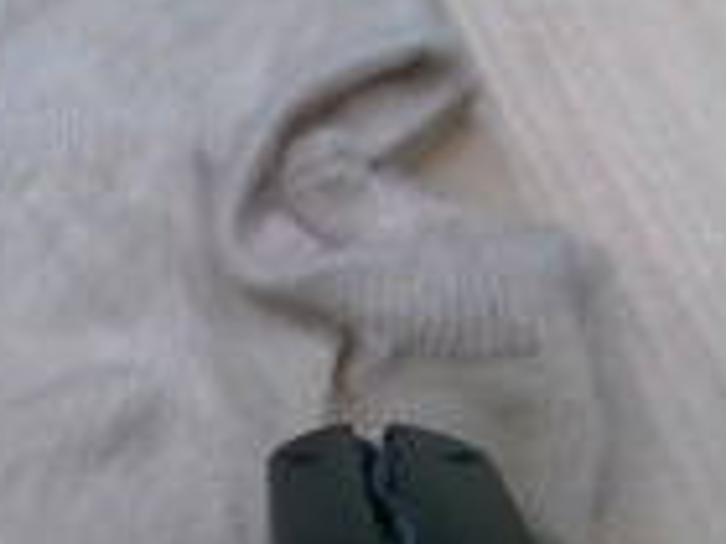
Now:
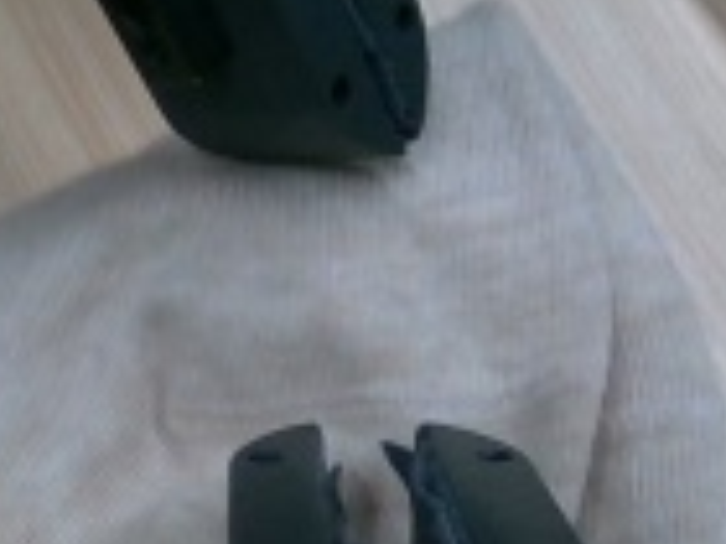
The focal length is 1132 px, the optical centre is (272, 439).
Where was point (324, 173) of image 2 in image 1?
moved
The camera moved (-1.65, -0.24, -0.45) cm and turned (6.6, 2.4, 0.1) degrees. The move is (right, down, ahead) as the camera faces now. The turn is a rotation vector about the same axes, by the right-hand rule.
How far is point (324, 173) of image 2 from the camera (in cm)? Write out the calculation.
Match in image 1: it moved, so can't triangulate
Depth ≈ 12.7 cm
